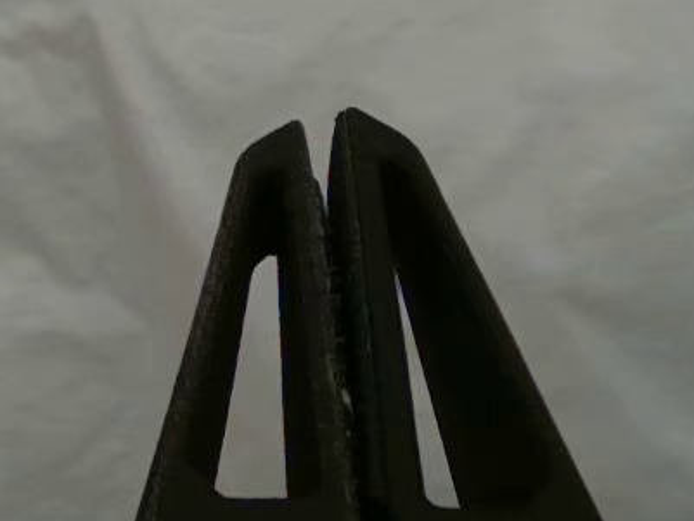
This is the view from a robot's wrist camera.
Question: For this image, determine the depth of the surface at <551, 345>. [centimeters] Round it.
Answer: I'd say 43 centimeters.

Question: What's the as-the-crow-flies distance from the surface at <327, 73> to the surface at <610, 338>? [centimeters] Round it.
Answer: 14 centimeters

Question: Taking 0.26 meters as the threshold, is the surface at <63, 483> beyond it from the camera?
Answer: yes

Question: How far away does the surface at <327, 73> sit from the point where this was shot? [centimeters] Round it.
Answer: Roughly 42 centimeters from the viewpoint.

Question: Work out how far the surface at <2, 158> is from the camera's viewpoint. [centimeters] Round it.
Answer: I'd estimate 43 centimeters.

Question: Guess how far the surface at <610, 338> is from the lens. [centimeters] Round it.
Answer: The surface at <610, 338> sits about 44 centimeters away.

